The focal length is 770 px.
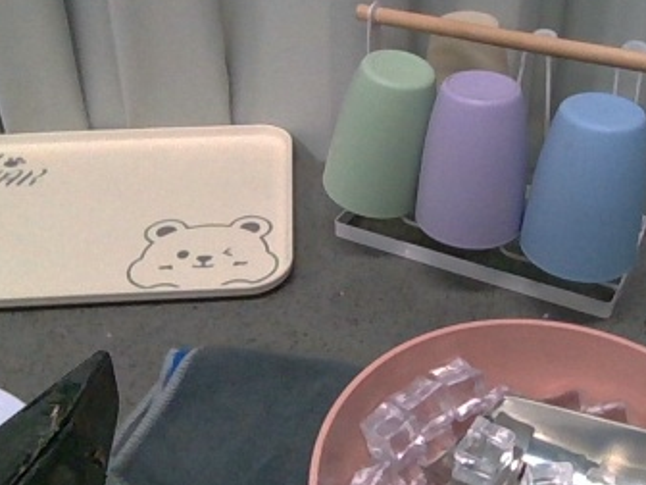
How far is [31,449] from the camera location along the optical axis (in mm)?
81

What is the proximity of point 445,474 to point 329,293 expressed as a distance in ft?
0.84

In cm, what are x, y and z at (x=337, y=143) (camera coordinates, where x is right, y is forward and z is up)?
(1.1, 56.6, 7.4)

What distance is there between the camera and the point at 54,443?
8.3 centimetres

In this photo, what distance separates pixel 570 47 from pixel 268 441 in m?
0.33

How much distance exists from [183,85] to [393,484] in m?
0.51

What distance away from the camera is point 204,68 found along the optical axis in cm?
74.7

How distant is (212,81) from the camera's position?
0.76 m

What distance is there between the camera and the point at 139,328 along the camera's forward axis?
0.56 m

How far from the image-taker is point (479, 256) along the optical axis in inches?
23.06

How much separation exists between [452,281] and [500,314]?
1.99 inches

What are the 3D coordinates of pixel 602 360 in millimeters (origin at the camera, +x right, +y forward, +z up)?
(141, 382, -59)

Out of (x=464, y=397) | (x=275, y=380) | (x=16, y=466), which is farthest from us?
(x=275, y=380)

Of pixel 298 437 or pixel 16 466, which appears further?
pixel 298 437

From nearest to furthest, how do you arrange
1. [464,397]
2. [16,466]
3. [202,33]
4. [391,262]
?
[16,466] → [464,397] → [391,262] → [202,33]

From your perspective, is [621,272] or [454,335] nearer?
[454,335]

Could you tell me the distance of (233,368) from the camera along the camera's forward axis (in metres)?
0.49

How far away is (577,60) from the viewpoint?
1.723 feet

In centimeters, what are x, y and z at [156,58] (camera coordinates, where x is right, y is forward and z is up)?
(-15.9, 73.0, 17.6)

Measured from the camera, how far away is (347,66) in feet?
2.29

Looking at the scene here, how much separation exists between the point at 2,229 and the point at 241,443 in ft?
1.10

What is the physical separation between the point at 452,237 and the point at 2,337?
1.064 ft
